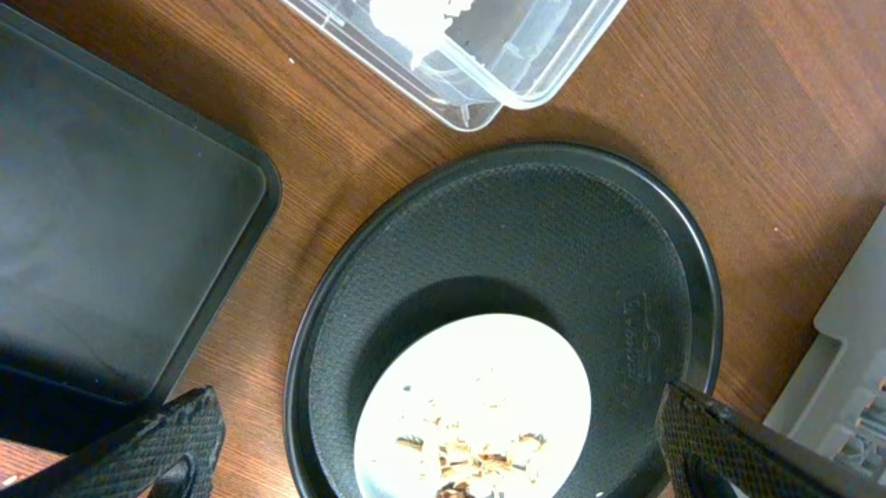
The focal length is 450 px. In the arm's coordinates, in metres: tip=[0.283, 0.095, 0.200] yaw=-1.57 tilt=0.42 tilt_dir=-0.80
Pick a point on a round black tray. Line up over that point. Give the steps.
Round black tray: pixel (543, 234)
Going straight down, the gripper lands at: (344, 251)
Offset right in the picture ≈ 0.147 m
Offset up in the picture ≈ 0.006 m
Picture right, in the arm's axes = (cos(yaw), sin(yaw)) = (cos(-1.57), sin(-1.57)) = (0.001, -1.000)
Picture up, in the arm's axes = (-sin(yaw), cos(yaw)) = (1.000, 0.001)
Move = offset right × picture right + offset up × picture up = 0.147 × (0.001, -1.000) + 0.006 × (1.000, 0.001) = (0.006, -0.147) m
New position = tip + move = (0.283, 0.095) + (0.006, -0.147) = (0.289, -0.052) m
Length of the move = √(0.006² + (-0.147)²) = 0.147 m
Lined up before moving (within 0.02 m)? 0.147 ≥ 0.02, so no
